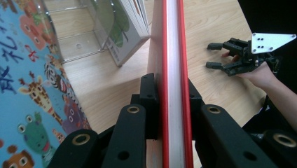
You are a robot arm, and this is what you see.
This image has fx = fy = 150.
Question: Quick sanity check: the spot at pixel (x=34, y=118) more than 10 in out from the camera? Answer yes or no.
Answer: No

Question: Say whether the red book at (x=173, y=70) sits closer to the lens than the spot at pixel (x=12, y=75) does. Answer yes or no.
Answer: Yes

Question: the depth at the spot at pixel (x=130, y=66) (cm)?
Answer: About 33.8 cm

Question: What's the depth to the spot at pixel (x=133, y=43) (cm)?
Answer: About 23.3 cm

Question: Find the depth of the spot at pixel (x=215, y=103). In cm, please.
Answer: About 43.1 cm

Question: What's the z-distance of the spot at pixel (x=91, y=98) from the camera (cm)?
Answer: About 29.0 cm

